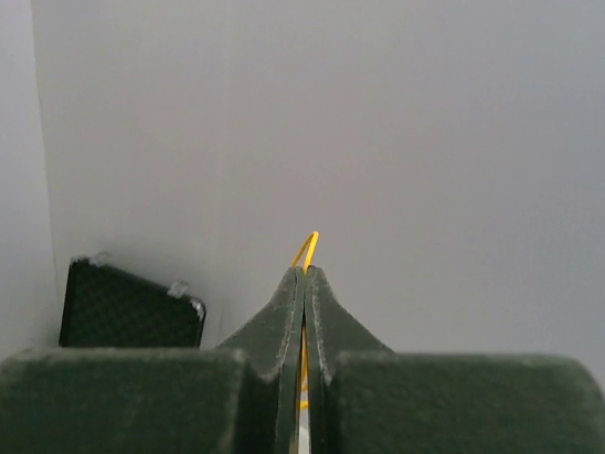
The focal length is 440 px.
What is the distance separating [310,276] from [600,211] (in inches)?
21.60

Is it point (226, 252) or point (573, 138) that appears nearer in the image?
point (573, 138)

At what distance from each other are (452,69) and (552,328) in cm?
38.5

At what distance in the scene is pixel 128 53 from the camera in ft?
2.350

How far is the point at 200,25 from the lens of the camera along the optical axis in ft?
2.161

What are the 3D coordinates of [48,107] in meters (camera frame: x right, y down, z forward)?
(-0.477, -0.224, 0.810)

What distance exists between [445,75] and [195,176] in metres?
0.429

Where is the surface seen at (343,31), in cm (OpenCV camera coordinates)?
(5.7, -26.7, 58.6)

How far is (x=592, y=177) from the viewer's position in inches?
20.67

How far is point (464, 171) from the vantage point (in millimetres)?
583

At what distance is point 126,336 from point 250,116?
482mm

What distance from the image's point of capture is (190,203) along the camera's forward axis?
0.769 meters

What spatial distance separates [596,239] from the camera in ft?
1.787

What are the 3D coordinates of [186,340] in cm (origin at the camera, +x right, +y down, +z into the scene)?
(-20.9, 20.3, 78.2)

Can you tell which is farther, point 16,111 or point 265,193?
point 16,111

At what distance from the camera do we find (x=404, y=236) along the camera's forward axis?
645mm

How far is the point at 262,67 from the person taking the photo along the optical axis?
2.115 ft

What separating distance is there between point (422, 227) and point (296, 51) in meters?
0.312

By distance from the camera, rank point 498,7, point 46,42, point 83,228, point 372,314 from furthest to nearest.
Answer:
point 83,228
point 46,42
point 372,314
point 498,7

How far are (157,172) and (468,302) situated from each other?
1.841 ft

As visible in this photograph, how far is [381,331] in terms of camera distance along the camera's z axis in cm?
70.9

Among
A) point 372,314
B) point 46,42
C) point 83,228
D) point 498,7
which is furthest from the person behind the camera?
point 83,228

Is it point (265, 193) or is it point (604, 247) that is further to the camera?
point (265, 193)
